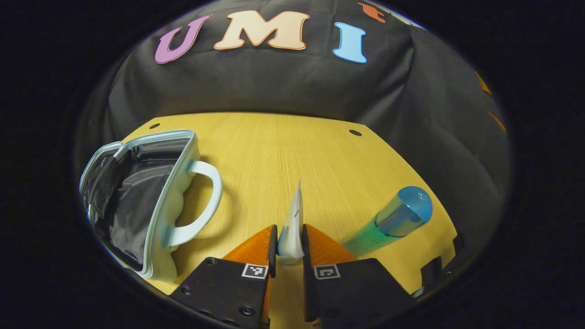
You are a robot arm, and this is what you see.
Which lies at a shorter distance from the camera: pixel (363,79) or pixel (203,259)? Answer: pixel (203,259)
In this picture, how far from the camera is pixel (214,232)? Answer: ~6.2 inches
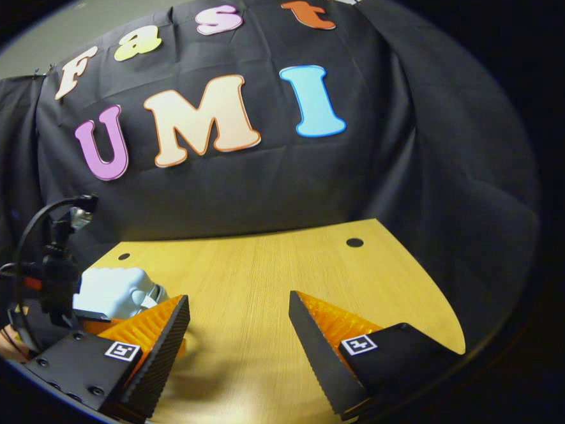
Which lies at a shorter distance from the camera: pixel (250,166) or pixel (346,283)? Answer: pixel (346,283)
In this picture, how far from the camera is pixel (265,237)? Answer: ~28.6 inches
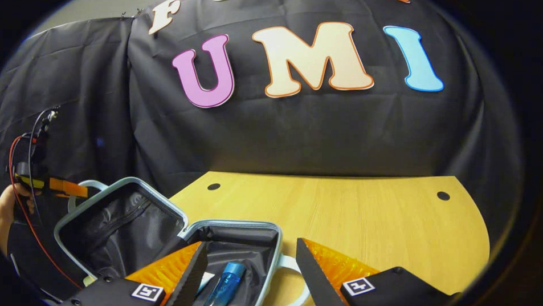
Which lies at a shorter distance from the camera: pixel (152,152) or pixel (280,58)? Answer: pixel (280,58)
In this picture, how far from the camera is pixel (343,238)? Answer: ~14.5 inches
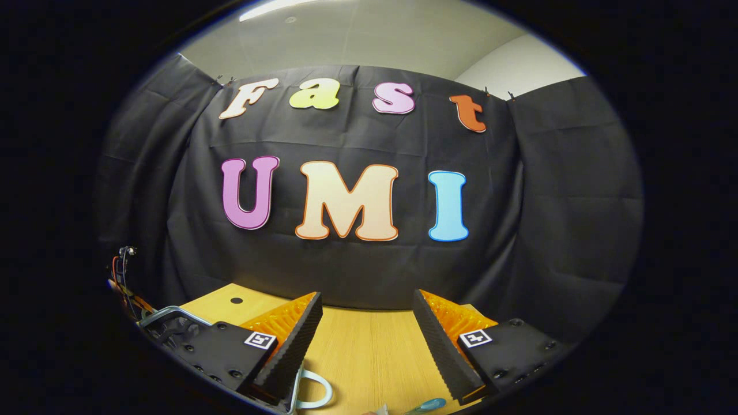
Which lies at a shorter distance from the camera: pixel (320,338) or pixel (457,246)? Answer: pixel (320,338)
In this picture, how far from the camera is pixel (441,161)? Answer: ~27.8 inches
